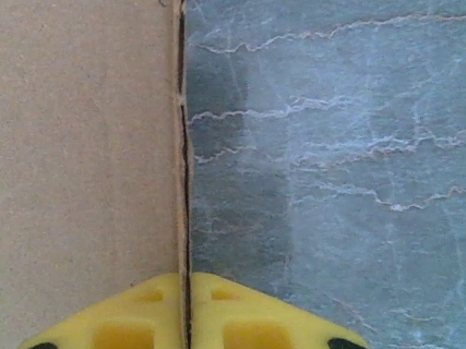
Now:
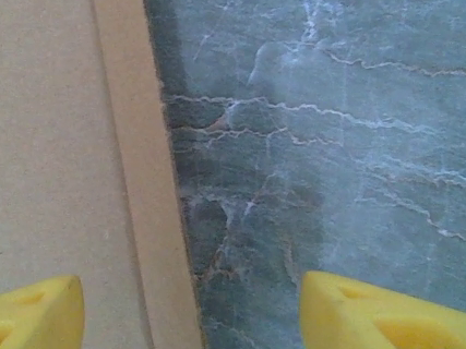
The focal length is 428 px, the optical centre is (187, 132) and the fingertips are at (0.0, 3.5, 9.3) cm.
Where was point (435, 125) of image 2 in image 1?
[351, 92]
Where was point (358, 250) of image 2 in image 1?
[312, 259]
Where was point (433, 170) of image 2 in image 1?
[365, 143]
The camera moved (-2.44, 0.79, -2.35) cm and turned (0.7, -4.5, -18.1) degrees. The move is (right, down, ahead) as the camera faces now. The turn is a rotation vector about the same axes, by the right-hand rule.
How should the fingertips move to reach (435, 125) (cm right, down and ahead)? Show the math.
Same point in image 1: (351, 92)
Lens distortion: small
With the camera's turn undone = (351, 92) rotated by (-0.7, 4.5, 18.1) degrees = (394, 156)
Parallax in x = 394 − 435 = -41 px
Pixels from centre = 394 − 187 = 207 px
Depth = (focal length × move right − pixels from centre × move ahead) ÷ parallax = (428 × (-2.44) − 207 × (-2.35)) ÷ (-41) = (-1044.32 − (-486.45)) ÷ (-41) = -557.87 ÷ (-41) = 13.6 cm
Right of the camera = (x − centre x) × depth ÷ focal length = (435 − 187) × 13.6 ÷ 428 = 7.9 cm
Down from the camera = (y − centre y) × depth ÷ focal length = (125 − 132) × 13.6 ÷ 428 = -0.2 cm
Offset = (right, down, depth) − fingertips = (7.9, -0.2, 13.6) − (0.0, 3.5, 9.3) = (7.9, -3.7, 4.3) cm
If I closed now, would that point be between the fingertips? no
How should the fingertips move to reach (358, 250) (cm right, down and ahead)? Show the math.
Same point in image 1: (312, 259)
Lens distortion: small
With the camera's turn undone = (312, 259) rotated by (-0.7, 4.5, 18.1) degrees = (301, 306)
Parallax in x = 301 − 358 = -57 px
Pixels from centre = 301 − 187 = 114 px
Depth = (focal length × move right − pixels from centre × move ahead) ÷ parallax = (428 × (-2.44) − 114 × (-2.35)) ÷ (-57) = (-1044.32 − (-267.9)) ÷ (-57) = -776.42 ÷ (-57) = 13.6 cm
Right of the camera = (x − centre x) × depth ÷ focal length = (358 − 187) × 13.6 ÷ 428 = 5.4 cm
Down from the camera = (y − centre y) × depth ÷ focal length = (250 − 132) × 13.6 ÷ 428 = 3.7 cm
Offset = (right, down, depth) − fingertips = (5.4, 3.7, 13.6) − (0.0, 3.5, 9.3) = (5.4, 0.2, 4.3) cm
If I closed now, would that point be between the fingertips? no
